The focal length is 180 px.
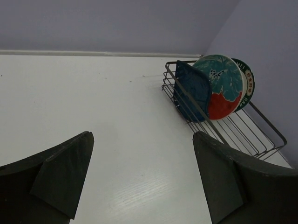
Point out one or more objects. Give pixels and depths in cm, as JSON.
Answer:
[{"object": "rack", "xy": [243, 134], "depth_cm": 69.3}, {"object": "red plate", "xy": [222, 86], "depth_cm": 57.2}]

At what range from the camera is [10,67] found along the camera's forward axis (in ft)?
1.675

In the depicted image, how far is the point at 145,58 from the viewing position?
2.550ft

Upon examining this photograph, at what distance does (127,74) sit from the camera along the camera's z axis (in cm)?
67.0

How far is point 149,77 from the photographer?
0.703 m

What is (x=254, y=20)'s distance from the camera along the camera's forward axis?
2.510 ft

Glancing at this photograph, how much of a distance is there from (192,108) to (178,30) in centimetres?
41.8

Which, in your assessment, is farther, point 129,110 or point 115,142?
point 129,110

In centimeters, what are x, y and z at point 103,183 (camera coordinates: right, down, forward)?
(-10.5, 15.3, 40.8)

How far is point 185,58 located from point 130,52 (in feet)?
0.970

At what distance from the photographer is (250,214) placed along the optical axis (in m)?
0.072

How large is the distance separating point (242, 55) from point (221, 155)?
879 mm

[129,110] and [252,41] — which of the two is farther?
[252,41]

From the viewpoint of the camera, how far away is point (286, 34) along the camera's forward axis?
68.0cm

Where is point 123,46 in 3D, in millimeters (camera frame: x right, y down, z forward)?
(-110, -278, 748)

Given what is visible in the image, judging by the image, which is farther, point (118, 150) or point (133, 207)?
point (118, 150)

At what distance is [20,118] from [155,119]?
0.357 metres

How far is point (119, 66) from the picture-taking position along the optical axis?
0.686 meters
